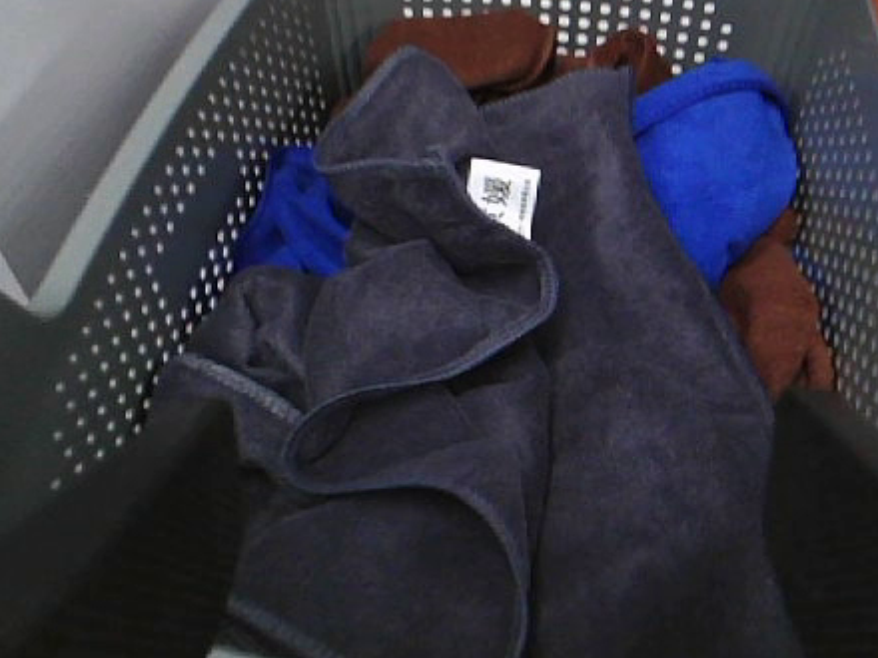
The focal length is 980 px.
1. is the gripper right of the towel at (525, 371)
no
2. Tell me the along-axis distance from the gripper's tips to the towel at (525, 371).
The towel at (525, 371): 0.204 m.
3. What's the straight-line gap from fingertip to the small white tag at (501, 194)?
About 0.238 m straight-line.
